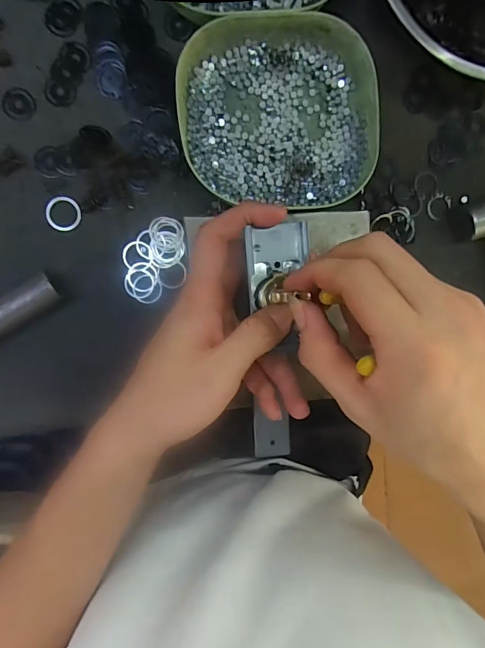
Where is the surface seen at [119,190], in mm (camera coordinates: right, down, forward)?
(-95, -103, 323)

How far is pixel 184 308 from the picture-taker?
0.244 metres

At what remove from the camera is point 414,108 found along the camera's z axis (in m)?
0.357

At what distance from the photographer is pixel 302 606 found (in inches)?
10.66

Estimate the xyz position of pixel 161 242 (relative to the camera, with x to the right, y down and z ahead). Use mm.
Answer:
(-64, -65, 331)

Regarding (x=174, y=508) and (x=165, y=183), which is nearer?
(x=165, y=183)

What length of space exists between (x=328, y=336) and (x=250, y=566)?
0.194 m

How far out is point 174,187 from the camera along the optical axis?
32.8cm

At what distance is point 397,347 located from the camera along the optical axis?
184 mm

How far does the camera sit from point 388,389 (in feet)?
0.633

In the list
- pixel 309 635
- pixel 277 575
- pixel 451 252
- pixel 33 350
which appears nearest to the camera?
pixel 309 635

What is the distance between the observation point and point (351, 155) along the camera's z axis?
340 mm

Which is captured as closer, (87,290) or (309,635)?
(309,635)

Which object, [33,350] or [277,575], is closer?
[277,575]

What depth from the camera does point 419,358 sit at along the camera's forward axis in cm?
17.9

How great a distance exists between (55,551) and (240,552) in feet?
0.435

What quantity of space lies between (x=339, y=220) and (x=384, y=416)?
0.585 ft

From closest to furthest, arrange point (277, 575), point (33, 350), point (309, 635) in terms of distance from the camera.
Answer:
point (309, 635), point (277, 575), point (33, 350)

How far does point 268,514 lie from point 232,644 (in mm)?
114

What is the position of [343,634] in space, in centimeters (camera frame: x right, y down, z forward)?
(6.1, 18.6, 25.0)

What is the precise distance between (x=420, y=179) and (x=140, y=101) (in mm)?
239

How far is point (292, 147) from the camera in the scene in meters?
0.337

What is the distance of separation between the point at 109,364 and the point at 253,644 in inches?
8.49
